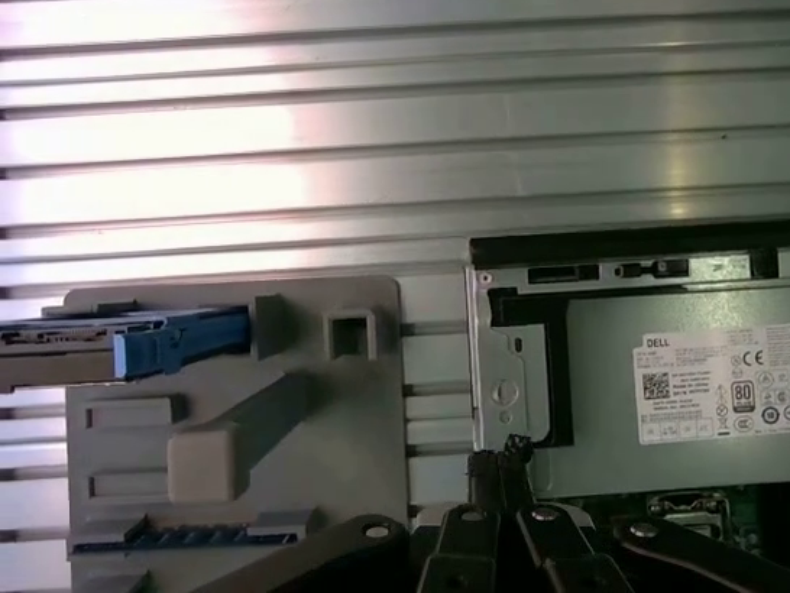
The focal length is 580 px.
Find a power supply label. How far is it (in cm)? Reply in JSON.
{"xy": [738, 385], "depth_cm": 22.1}
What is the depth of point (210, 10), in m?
0.381
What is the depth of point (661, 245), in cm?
21.1
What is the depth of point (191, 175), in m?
0.379
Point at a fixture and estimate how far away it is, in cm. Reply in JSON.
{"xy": [230, 434], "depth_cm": 23.4}
